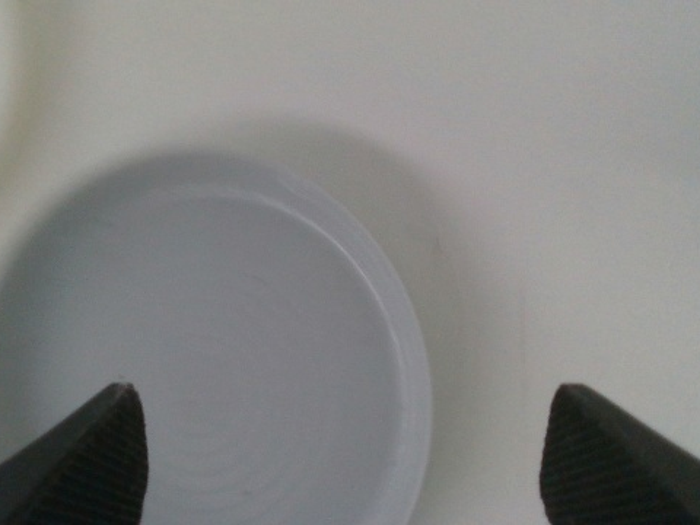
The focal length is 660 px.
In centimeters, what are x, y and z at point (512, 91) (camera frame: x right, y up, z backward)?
(5.9, 6.3, -24.8)

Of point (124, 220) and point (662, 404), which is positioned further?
point (124, 220)

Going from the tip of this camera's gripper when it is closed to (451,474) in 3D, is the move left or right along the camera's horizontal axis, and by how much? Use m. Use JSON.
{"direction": "right", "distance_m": 0.037}

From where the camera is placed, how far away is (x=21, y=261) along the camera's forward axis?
26.7 cm

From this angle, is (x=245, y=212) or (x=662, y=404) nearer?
(x=662, y=404)

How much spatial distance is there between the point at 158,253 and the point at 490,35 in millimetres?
152

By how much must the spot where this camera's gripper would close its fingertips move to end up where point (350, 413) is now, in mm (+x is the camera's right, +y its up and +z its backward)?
(2, -22, -120)

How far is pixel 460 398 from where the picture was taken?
0.237m

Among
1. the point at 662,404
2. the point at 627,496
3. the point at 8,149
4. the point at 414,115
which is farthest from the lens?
the point at 8,149

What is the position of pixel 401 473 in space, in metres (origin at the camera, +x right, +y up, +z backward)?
(0.018, -0.075, -0.236)

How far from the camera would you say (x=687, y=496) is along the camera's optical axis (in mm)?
83

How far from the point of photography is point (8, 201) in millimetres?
276

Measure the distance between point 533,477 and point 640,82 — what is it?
0.467 feet

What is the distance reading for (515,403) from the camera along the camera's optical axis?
0.769 feet

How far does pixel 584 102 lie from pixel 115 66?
18.7 centimetres

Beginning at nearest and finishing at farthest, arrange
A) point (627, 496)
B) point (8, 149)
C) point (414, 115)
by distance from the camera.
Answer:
point (627, 496)
point (414, 115)
point (8, 149)

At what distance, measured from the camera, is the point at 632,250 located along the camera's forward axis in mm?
235

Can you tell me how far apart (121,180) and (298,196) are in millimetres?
77

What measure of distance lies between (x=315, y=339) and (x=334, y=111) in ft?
0.291

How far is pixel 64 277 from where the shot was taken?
0.263 m

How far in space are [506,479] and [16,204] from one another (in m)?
0.225

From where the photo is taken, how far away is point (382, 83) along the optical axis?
256mm

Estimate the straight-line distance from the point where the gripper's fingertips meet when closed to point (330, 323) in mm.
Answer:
125

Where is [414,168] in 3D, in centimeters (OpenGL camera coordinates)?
(2.4, 3.5, -25.0)

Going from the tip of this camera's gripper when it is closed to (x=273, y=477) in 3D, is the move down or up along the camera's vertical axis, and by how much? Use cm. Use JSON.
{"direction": "down", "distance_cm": 4.6}

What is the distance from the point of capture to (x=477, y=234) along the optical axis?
0.243m
